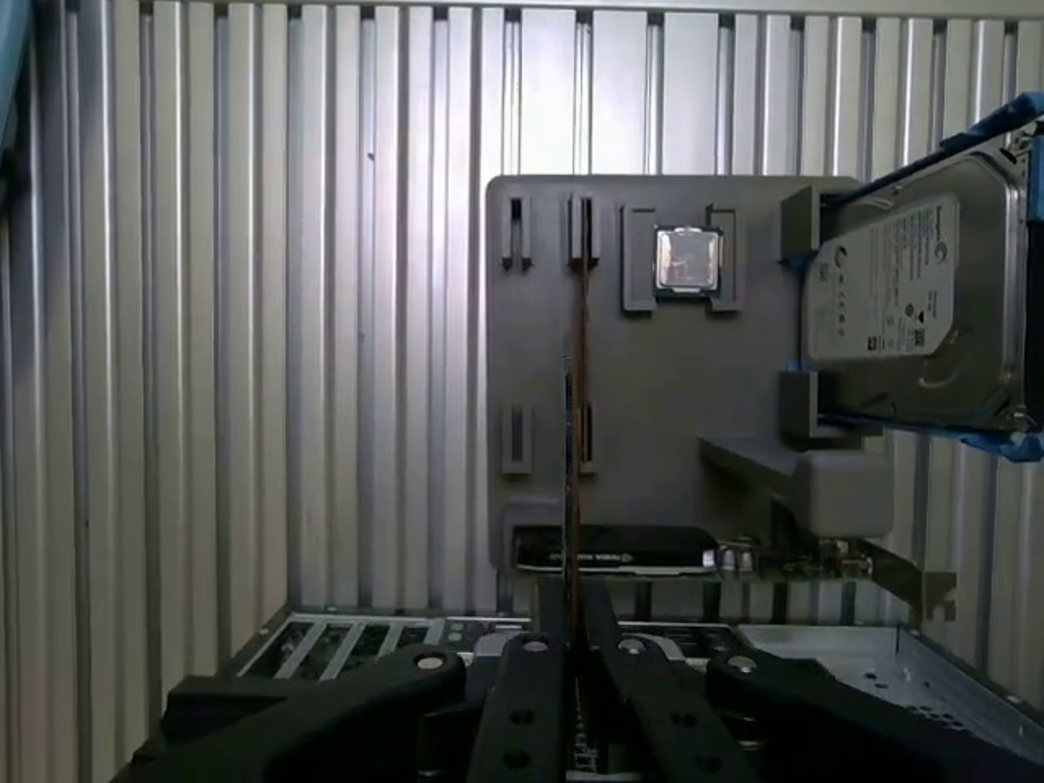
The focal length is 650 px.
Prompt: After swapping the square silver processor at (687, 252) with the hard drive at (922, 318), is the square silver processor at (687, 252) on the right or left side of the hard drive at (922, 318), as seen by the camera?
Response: right

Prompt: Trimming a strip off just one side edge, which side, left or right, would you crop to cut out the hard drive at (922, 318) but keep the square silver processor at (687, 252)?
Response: right

